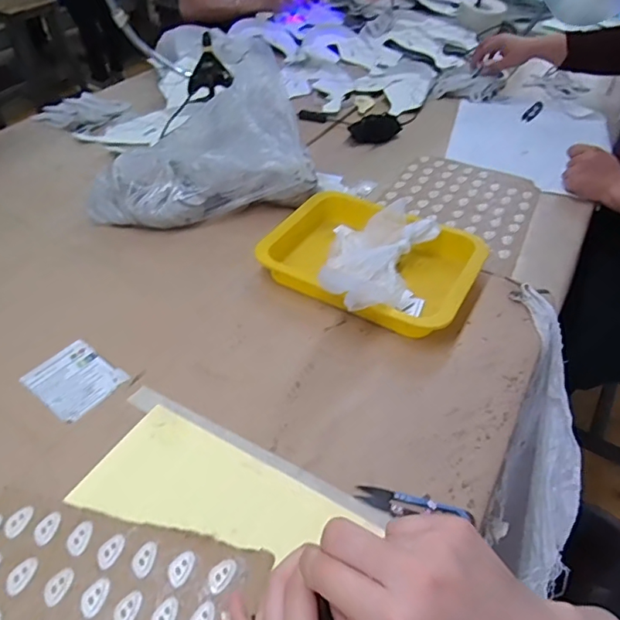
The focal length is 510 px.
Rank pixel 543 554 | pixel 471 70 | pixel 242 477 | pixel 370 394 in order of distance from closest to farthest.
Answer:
pixel 242 477 < pixel 370 394 < pixel 543 554 < pixel 471 70

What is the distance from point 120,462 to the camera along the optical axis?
460 millimetres

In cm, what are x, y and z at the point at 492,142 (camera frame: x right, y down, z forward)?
(35.5, -32.7, 100.0)

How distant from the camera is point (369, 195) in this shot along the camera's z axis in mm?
881

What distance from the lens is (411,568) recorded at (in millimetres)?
236

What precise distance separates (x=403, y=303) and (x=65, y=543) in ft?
1.357

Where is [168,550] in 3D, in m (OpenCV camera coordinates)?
(-0.112, 0.189, 0.403)

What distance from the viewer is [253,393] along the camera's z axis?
0.520m

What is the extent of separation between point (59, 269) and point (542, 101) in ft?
3.463

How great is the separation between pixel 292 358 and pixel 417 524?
0.300 meters

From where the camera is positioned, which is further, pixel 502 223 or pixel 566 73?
pixel 566 73

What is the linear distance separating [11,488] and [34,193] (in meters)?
0.498

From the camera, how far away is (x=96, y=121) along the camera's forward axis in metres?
0.978

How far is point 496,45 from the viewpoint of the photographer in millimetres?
1115

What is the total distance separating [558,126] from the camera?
1.078 m

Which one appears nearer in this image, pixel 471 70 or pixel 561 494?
pixel 561 494

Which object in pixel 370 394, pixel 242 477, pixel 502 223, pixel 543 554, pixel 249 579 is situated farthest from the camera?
pixel 502 223

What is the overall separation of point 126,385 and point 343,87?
32.97 inches

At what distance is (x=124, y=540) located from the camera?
0.408 metres

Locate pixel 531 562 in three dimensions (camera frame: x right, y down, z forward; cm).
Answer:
(27.0, 30.8, 62.5)

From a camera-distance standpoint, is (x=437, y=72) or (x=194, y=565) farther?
(x=437, y=72)

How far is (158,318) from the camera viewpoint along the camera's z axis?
58.6 cm

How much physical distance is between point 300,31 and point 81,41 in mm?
1594
